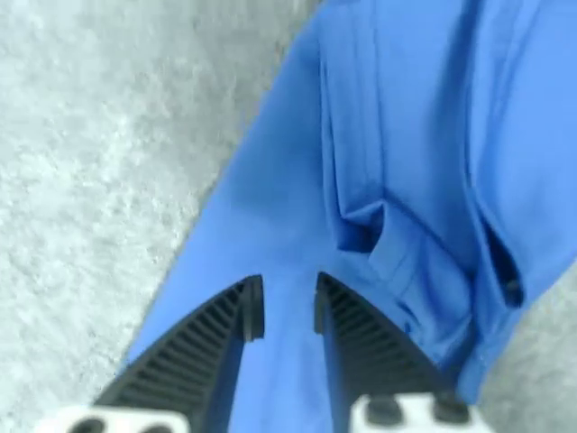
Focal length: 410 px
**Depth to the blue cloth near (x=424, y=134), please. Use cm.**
15.3

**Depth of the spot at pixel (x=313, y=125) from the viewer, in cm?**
16.2

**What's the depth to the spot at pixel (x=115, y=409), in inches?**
3.1

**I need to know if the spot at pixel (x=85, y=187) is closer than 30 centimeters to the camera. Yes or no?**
yes

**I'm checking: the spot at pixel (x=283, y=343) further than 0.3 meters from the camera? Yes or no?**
no

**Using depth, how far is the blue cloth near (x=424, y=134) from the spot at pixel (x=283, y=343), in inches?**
4.2

